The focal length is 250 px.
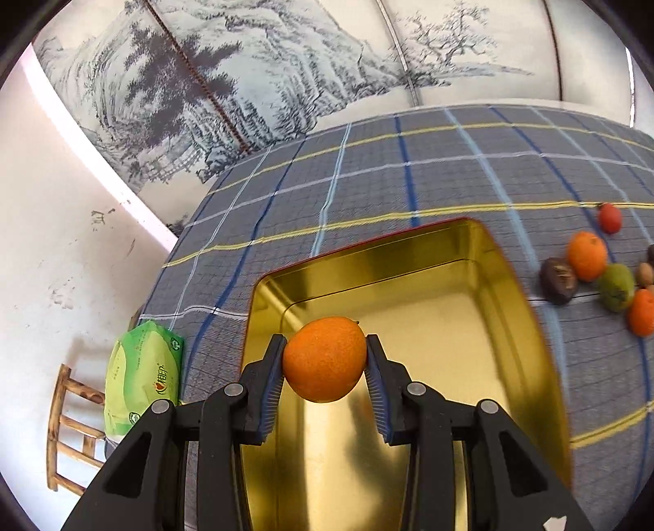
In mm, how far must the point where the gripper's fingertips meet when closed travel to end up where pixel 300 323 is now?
87

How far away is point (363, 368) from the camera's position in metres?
0.104

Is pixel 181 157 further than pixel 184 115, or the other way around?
pixel 181 157

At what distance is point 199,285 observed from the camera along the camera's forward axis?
0.308 meters

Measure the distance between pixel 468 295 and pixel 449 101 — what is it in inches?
24.51

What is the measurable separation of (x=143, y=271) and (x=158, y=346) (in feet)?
2.691

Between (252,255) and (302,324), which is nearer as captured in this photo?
(302,324)

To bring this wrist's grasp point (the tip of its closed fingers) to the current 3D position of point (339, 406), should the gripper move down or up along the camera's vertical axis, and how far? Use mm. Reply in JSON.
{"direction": "down", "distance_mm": 56}

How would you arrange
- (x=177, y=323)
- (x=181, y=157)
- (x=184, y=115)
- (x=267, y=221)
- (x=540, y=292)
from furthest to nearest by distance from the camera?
(x=181, y=157) → (x=184, y=115) → (x=267, y=221) → (x=177, y=323) → (x=540, y=292)

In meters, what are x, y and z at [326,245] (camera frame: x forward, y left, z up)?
(0.262, -0.001, 0.034)

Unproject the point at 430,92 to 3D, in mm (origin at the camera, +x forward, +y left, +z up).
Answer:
(485, -274, 486)

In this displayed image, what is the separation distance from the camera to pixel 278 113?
0.559 m

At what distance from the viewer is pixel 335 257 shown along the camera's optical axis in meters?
0.183

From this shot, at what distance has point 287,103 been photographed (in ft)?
1.766

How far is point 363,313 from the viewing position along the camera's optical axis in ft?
0.647

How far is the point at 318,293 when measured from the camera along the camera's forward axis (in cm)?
21.0

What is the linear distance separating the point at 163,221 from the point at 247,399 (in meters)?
1.026

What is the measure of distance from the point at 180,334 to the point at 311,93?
24.12 inches

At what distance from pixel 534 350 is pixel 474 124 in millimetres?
395

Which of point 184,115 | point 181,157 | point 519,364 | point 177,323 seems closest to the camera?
point 519,364

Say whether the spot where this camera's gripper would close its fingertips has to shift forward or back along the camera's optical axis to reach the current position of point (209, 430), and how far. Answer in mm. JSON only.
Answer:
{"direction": "back", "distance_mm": 76}

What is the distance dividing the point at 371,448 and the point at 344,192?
281 mm

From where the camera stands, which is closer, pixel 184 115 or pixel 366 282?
pixel 366 282

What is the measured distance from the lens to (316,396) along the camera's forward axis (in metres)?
0.096

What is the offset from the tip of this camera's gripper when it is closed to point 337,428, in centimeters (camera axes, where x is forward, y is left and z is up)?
(2.0, -0.8, -6.9)

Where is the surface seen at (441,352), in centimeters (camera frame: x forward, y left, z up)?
(15.6, -8.0, -5.2)

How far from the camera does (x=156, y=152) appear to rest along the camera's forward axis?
23.65 inches
